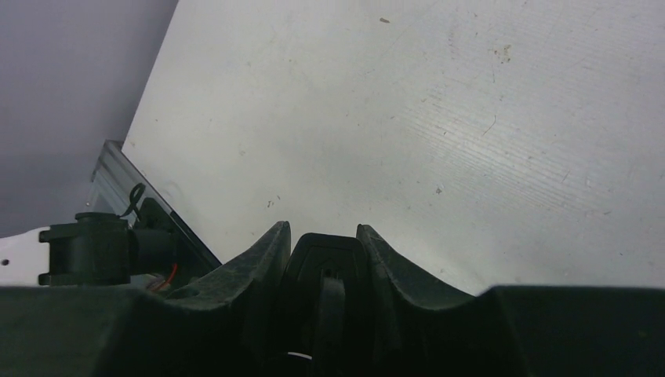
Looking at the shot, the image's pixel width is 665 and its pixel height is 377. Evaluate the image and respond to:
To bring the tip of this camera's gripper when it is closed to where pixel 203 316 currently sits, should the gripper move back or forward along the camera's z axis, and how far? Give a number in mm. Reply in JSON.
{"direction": "back", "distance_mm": 100}

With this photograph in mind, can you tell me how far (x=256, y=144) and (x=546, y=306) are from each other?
42.0 cm

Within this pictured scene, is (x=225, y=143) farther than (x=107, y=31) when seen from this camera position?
No

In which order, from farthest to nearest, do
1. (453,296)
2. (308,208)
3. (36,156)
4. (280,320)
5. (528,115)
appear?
1. (36,156)
2. (308,208)
3. (528,115)
4. (280,320)
5. (453,296)

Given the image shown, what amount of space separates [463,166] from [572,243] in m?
0.10

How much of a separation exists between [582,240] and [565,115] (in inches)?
3.73

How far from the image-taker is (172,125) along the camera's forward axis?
53.4 cm

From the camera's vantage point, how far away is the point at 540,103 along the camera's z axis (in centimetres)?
26.7

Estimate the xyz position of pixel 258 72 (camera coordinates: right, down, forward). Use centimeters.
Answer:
(-9.3, -14.9, 44.0)

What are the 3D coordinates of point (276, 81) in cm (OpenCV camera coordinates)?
(-6.6, -13.2, 42.2)

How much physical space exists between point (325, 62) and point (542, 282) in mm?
298

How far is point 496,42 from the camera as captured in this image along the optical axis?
0.946 feet

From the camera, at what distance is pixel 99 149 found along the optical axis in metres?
0.64

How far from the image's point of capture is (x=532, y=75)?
27.1 cm

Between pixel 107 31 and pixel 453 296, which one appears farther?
pixel 107 31

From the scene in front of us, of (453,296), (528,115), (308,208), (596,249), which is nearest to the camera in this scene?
(453,296)

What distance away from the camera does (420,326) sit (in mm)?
52

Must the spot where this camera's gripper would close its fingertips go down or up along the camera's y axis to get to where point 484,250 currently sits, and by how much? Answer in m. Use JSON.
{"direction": "down", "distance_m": 0.034}

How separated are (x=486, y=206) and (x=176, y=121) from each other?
0.46 metres

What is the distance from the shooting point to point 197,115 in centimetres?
50.3

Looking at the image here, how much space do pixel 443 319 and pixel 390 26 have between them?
0.35 meters

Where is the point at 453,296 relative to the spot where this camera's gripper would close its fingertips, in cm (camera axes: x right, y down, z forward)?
(3.0, 0.5, -7.6)

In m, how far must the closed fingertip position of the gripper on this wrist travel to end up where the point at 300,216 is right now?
0.24

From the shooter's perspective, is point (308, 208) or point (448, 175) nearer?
point (448, 175)

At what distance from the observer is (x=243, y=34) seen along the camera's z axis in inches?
18.16

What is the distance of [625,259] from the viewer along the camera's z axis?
0.761ft

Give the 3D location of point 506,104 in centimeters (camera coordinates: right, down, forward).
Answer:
(14.6, -6.9, 28.0)
